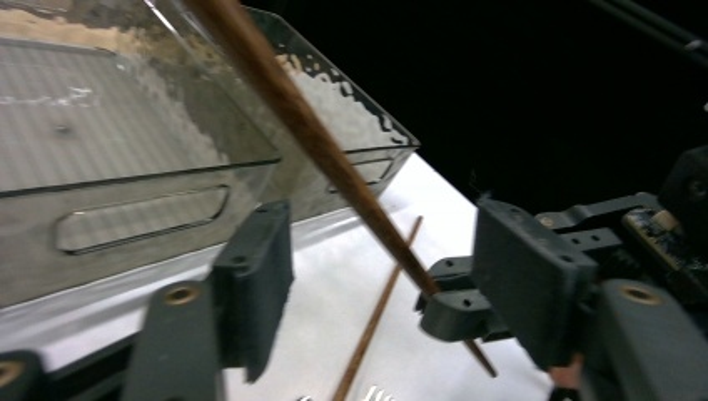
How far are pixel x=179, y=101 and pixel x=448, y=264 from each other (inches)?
10.4
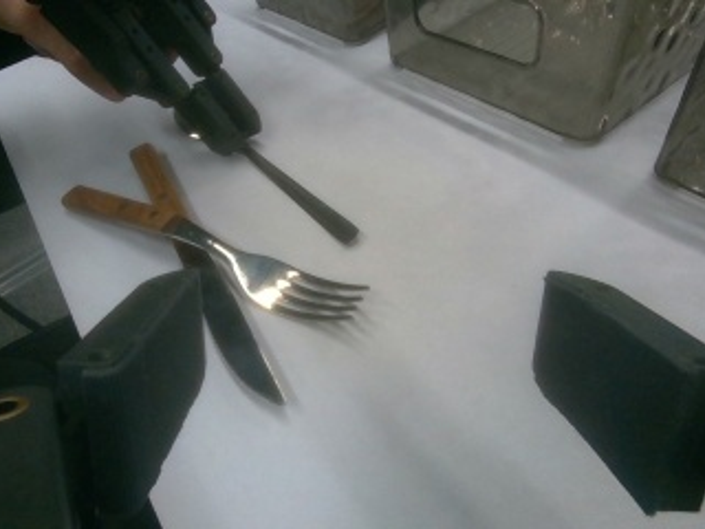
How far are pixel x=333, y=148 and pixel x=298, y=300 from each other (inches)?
4.2
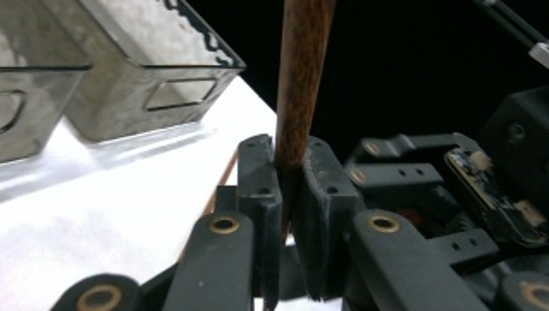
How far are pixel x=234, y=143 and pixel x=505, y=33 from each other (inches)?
34.4
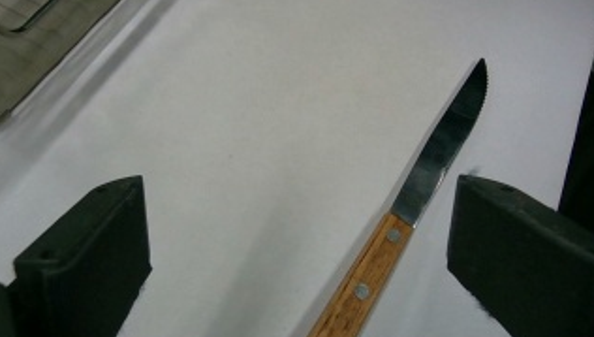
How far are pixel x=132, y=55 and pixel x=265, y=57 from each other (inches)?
2.7
